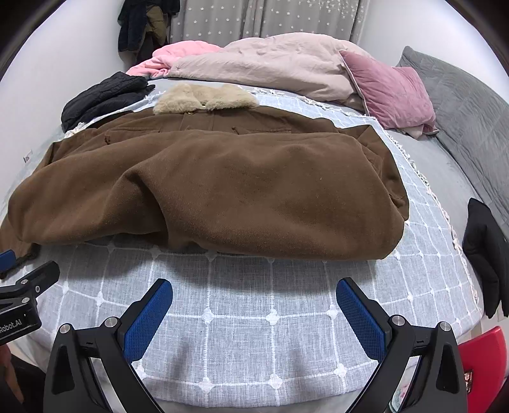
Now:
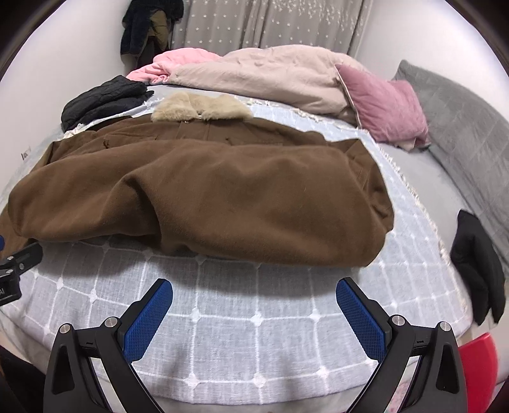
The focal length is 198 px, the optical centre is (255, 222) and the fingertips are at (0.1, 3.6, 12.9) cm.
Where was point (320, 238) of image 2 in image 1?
[338, 230]
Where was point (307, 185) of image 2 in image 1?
[322, 174]
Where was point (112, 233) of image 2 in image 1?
[115, 233]
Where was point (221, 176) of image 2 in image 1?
[230, 166]
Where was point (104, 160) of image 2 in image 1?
[105, 157]
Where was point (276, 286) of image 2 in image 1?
[291, 281]
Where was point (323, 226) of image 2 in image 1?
[341, 217]
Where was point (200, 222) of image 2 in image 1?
[210, 217]
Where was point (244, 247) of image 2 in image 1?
[258, 242]
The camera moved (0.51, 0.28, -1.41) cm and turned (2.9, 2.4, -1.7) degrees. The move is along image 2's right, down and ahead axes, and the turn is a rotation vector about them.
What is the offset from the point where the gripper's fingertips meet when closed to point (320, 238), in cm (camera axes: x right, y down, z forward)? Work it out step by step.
In image 1: (338, 230)
Lens distortion: small
Without the rotation = (338, 230) rotated by (-2.9, -2.4, 1.7) degrees = (328, 242)
Parallax in x = 328 − 320 = 8 px, too small to triangulate
Estimated depth ≈ 20.2 cm
Right of the camera ≈ 7.0 cm
Down from the camera ≈ 1.7 cm
Offset = (right, down, depth) − fingertips = (7.0, 1.7, 20.2) − (0.1, 3.6, 12.9) = (6.9, -1.9, 7.3) cm
If I closed now, would that point be between the fingertips? no
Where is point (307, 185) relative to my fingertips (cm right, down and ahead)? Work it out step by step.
In image 1: (322, 174)
Lens distortion: small
Without the rotation = (322, 174) rotated by (-2.9, -2.4, 1.7) degrees = (313, 187)
Parallax in x = 313 − 307 = 6 px, too small to triangulate
Estimated depth ≈ 19.4 cm
Right of the camera ≈ 5.3 cm
Down from the camera ≈ -3.8 cm
Offset = (right, down, depth) − fingertips = (5.3, -3.8, 19.4) − (0.1, 3.6, 12.9) = (5.2, -7.4, 6.5) cm
If I closed now, would that point be between the fingertips? no
